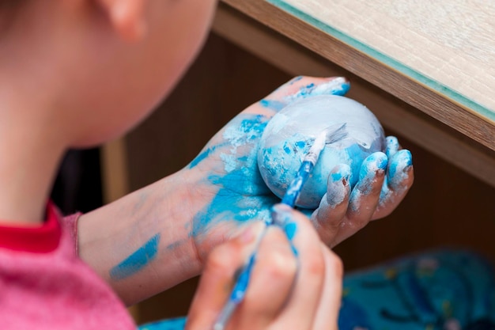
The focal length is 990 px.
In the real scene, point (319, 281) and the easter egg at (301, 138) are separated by twelve centimetres, point to point.
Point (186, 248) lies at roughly sixty-two centimetres from the camera.
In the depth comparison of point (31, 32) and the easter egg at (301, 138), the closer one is point (31, 32).
